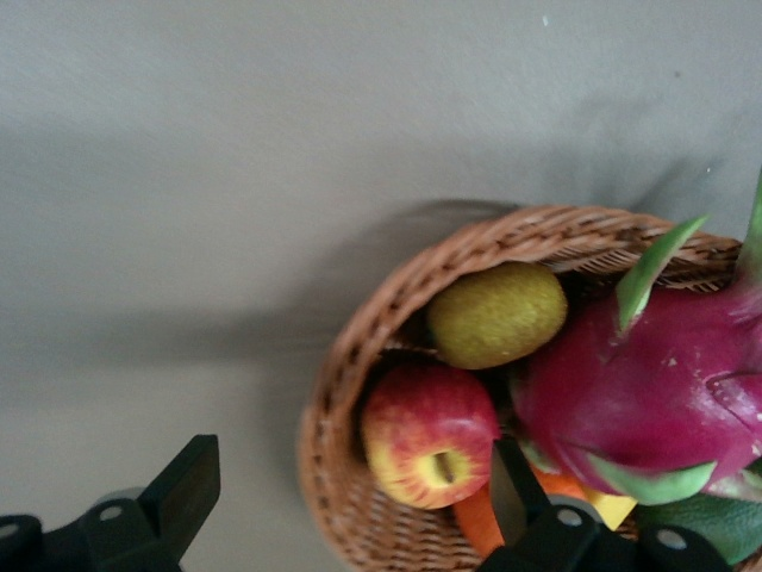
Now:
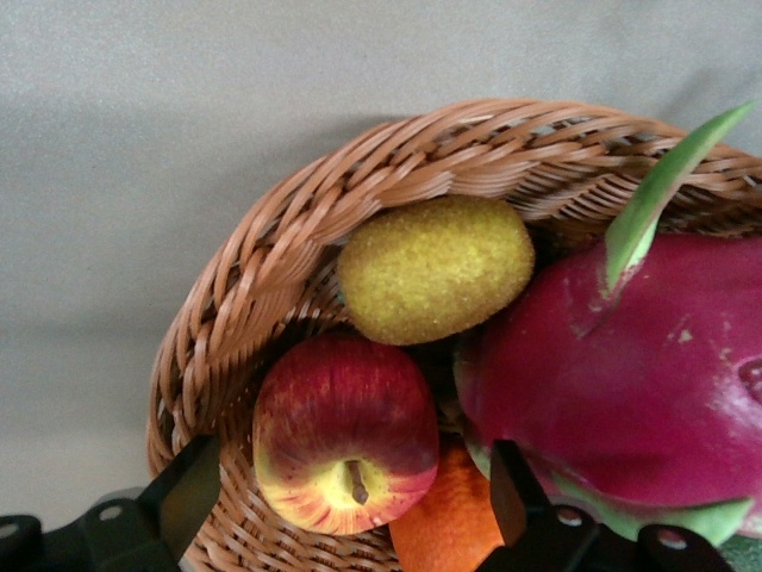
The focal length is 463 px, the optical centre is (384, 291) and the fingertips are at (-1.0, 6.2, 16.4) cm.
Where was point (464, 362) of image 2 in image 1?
[518, 380]
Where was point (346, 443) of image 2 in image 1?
[441, 441]
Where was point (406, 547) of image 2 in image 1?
[472, 519]
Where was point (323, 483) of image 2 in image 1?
[424, 469]
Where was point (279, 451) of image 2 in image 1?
[394, 446]
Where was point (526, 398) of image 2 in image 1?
[567, 405]
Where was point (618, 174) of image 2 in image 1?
[623, 249]
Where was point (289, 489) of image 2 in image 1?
[401, 474]
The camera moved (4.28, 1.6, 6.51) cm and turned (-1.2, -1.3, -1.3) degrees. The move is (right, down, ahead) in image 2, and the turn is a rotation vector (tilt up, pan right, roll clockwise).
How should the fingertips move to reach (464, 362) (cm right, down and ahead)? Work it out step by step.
Same point in image 1: (518, 380)
Lens distortion: small
Without the rotation = (518, 380) rotated by (1.2, 1.3, 1.3) degrees = (527, 374)
Disparity in x = 527 - 464 = 63 px
Pixels from centre = 527 - 384 = 143 px
Depth = (focal length * move right - pixels from centre * move ahead) / disparity = (463 * 4.28 - 143 * 6.51) / 63 = (1981.64 - 930.93) / 63 = 1050.71 / 63 = 16.7 cm
Right of the camera = (x - centre x) * depth / focal length = (464 - 384) * 16.7 / 463 = 2.9 cm
Down from the camera = (y - centre y) * depth / focal length = (362 - 291) * 16.7 / 463 = 2.6 cm
From the fingertips = (right, down, depth) - fingertips = (2.9, 2.6, 16.7) - (-1.0, 6.2, 16.4) = (3.9, -3.6, 0.3) cm
Between the fingers? no
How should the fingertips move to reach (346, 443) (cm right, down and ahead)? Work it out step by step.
Same point in image 1: (441, 441)
Lens distortion: small
Without the rotation = (441, 441) rotated by (1.2, 1.3, 1.3) degrees = (448, 432)
Disparity in x = 448 - 346 = 102 px
Pixels from centre = 448 - 384 = 64 px
Depth = (focal length * move right - pixels from centre * move ahead) / disparity = (463 * 4.28 - 64 * 6.51) / 102 = (1981.64 - 416.64) / 102 = 1565 / 102 = 15.3 cm
Right of the camera = (x - centre x) * depth / focal length = (346 - 384) * 15.3 / 463 = -1.3 cm
Down from the camera = (y - centre y) * depth / focal length = (443 - 291) * 15.3 / 463 = 5.0 cm
From the fingertips = (right, down, depth) - fingertips = (-1.3, 5.0, 15.3) - (-1.0, 6.2, 16.4) = (-0.3, -1.2, -1.1) cm
Between the fingers? maybe
